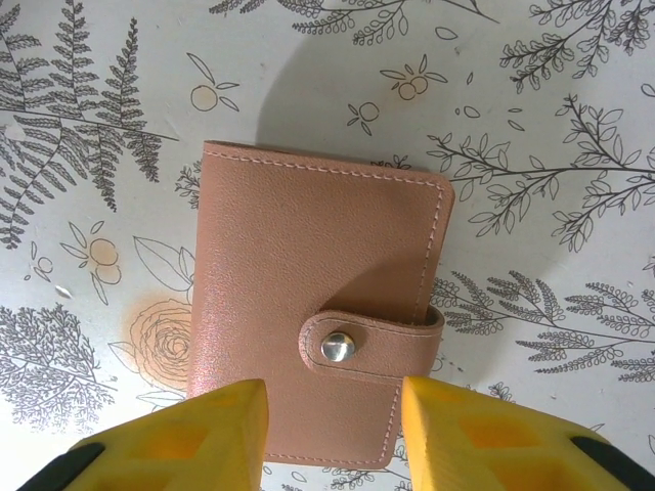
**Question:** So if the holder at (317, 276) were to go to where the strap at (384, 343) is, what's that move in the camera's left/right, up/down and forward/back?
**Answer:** right by 19 millimetres, down by 19 millimetres, forward by 1 millimetre

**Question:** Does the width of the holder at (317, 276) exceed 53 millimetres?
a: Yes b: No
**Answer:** a

